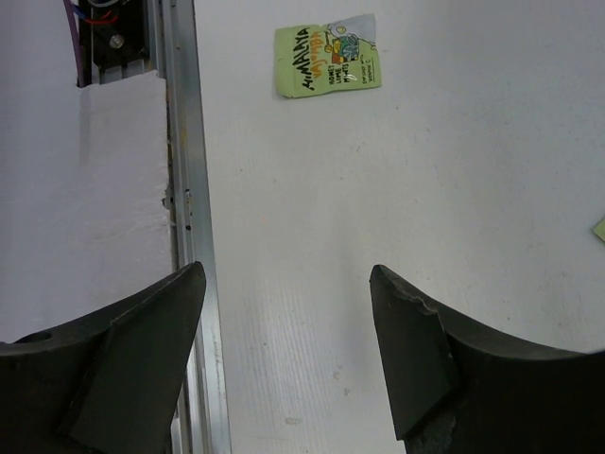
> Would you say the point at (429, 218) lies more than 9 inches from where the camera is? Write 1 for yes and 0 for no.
1
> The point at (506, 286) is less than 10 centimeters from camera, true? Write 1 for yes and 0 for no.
0
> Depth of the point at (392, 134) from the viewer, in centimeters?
35.5
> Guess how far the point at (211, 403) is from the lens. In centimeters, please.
32.9
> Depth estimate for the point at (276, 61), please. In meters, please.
0.397
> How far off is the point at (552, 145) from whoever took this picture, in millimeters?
325
